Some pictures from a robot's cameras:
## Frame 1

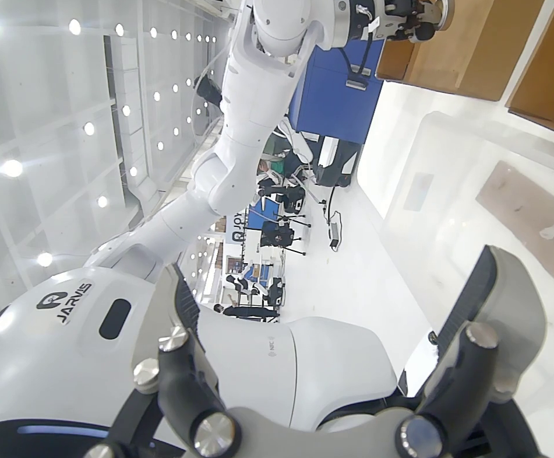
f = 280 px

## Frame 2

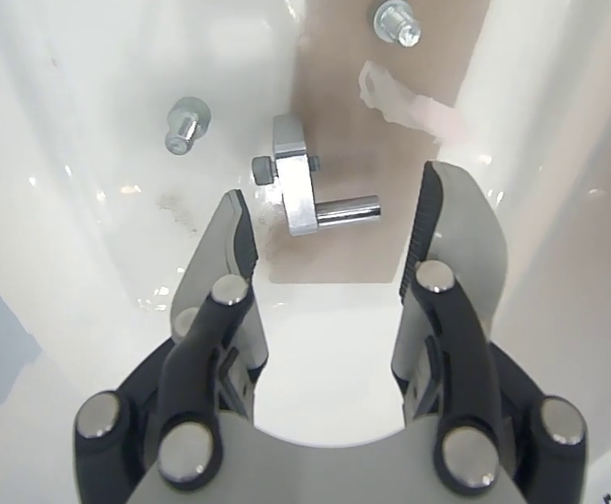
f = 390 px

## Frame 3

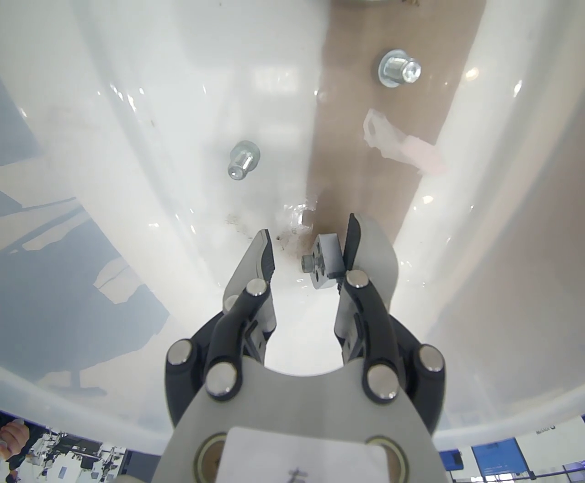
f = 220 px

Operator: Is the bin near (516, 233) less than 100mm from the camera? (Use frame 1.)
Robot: No.
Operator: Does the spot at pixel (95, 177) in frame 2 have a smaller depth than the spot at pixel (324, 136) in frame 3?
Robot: No.
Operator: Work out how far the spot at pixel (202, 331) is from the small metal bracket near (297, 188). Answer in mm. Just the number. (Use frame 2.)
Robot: 59
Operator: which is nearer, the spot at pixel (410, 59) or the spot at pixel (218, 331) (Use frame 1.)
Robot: spot at pixel (218, 331)
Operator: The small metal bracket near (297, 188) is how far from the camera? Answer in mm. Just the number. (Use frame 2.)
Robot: 124
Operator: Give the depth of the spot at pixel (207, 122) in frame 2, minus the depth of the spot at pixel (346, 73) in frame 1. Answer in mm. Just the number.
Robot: -1160
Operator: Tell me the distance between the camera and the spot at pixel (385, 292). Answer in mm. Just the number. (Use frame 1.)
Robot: 1770
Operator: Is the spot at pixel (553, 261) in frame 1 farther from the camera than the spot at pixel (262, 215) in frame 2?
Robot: Yes.
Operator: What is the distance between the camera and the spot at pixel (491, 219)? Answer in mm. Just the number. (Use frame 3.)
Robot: 140
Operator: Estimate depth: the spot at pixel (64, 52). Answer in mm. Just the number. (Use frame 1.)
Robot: 4144
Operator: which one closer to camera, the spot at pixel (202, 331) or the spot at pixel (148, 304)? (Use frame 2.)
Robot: spot at pixel (202, 331)
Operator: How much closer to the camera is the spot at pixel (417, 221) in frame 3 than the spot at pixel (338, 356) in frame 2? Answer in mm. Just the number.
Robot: 111
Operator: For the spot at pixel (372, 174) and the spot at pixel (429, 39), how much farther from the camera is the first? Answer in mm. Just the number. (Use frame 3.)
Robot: 36
